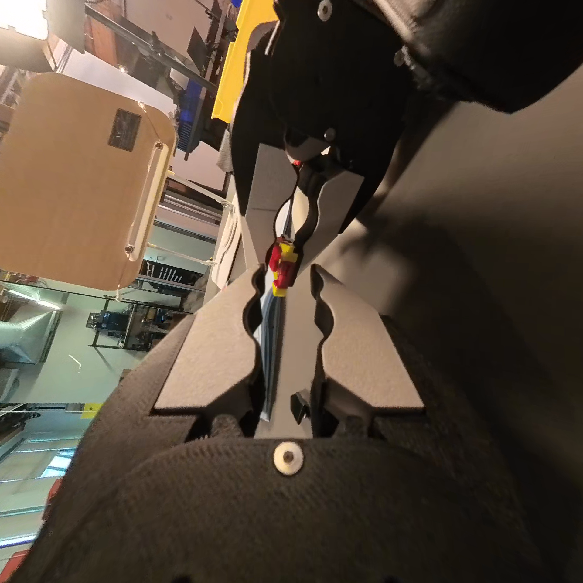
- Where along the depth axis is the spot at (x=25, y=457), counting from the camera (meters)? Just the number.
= 4.52
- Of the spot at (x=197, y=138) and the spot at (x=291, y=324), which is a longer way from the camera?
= spot at (x=197, y=138)
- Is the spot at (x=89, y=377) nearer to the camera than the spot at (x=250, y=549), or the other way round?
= spot at (x=250, y=549)
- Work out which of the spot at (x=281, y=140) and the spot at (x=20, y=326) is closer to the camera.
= spot at (x=281, y=140)
